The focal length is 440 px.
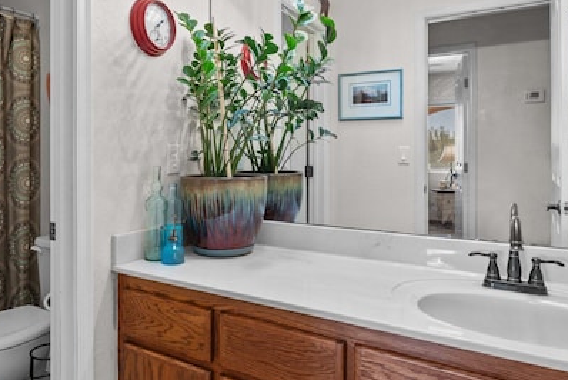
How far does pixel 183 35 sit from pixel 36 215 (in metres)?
1.55

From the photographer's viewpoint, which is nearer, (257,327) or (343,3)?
(257,327)

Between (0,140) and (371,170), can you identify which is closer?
(371,170)

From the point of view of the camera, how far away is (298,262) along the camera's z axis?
1566mm

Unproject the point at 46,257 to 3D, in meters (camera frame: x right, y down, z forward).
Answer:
(-1.21, 0.34, 2.17)

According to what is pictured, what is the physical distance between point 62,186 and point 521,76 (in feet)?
4.76

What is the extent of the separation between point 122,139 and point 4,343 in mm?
1051

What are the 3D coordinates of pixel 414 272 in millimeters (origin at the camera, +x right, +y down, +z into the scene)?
(398, 250, 1470)

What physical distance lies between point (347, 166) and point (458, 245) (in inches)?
17.8

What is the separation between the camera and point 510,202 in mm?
1463

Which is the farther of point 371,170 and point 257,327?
point 371,170

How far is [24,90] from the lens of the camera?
93.6 inches

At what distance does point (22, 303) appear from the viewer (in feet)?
8.03

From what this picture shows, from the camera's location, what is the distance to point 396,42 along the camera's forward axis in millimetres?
1574

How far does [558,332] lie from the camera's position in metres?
1.21

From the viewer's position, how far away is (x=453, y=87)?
1513mm

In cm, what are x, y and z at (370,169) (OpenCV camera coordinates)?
(30, -8, 166)

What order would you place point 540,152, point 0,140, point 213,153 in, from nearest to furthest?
point 540,152
point 213,153
point 0,140

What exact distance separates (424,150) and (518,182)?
0.94 ft

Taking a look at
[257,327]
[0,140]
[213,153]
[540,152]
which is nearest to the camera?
[257,327]

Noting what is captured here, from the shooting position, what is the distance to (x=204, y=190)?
5.04ft

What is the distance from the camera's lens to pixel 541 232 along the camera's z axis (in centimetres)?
143

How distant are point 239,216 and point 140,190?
36 centimetres
